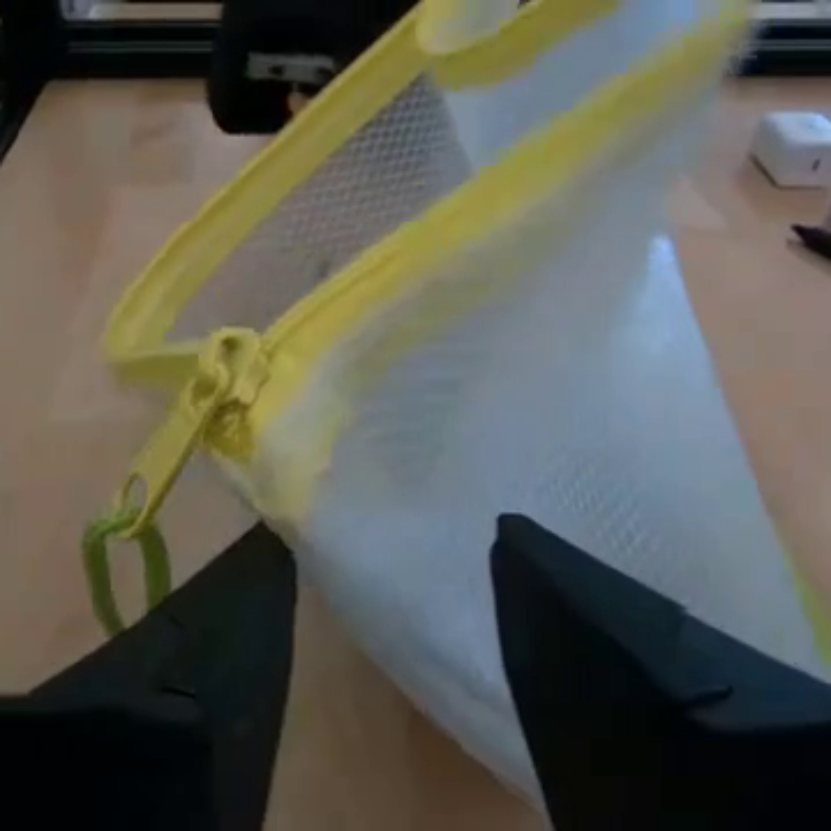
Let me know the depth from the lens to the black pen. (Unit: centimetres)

39.4

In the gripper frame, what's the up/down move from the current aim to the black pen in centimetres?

up 0.4

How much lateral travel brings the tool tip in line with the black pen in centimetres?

right 25.8

